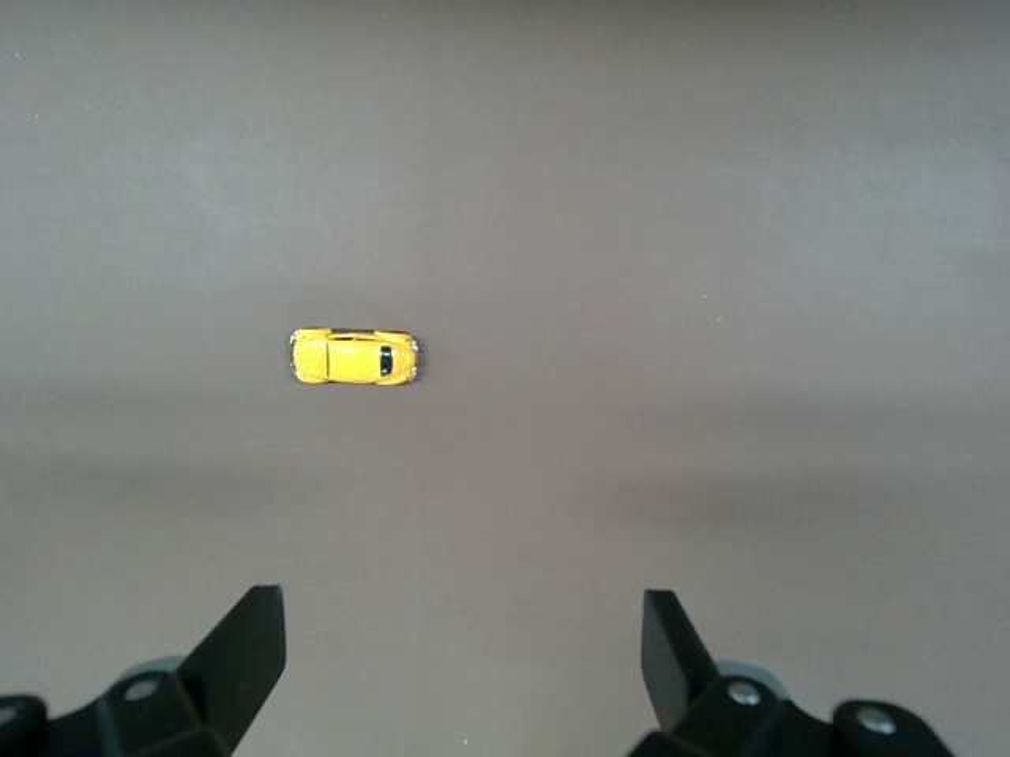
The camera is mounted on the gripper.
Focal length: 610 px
Judging from the image, the car at (327, 355) is about 0.108 metres long.
The car at (327, 355) is at a depth of 0.510 metres.
The car at (327, 355) is approximately 0.046 metres in width.
